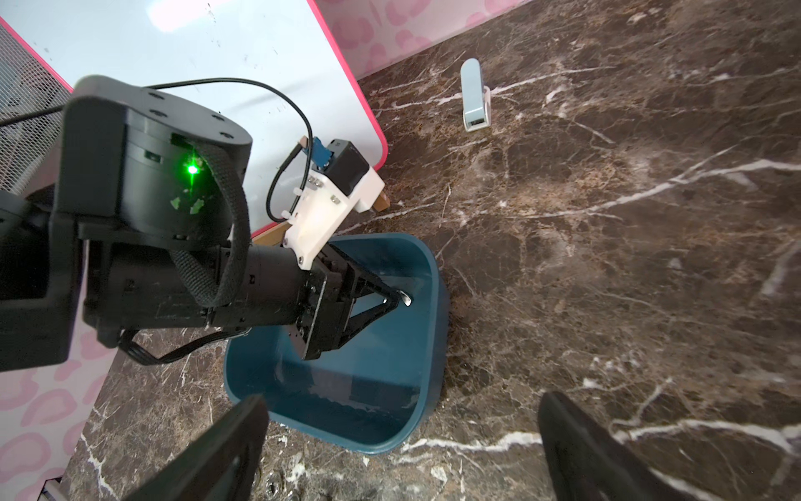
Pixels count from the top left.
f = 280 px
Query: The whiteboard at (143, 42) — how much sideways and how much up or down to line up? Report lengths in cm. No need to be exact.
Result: left: 25 cm, then up: 14 cm
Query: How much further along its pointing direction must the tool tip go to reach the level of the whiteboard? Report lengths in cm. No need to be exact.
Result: 26 cm
